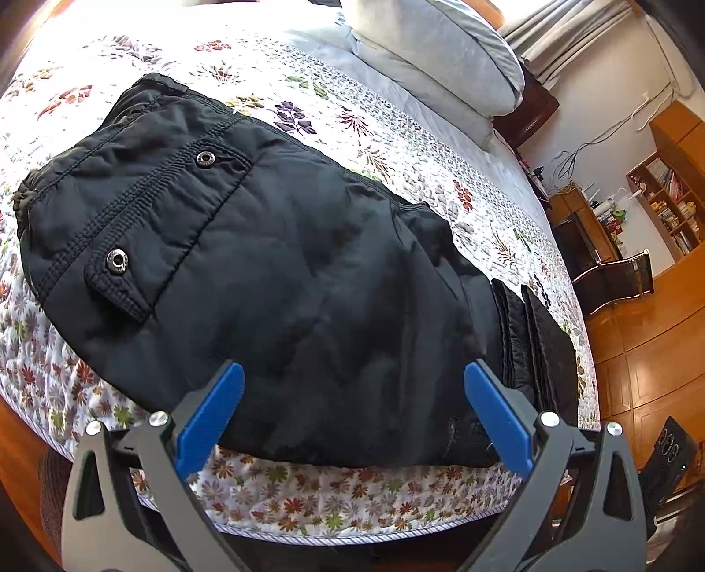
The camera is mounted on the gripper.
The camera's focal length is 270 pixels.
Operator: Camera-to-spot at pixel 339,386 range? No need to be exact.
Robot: 15 cm
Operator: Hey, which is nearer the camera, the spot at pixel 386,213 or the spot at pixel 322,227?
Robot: the spot at pixel 322,227
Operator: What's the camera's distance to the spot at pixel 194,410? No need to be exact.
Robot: 7 cm
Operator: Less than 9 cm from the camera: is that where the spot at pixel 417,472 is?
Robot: no
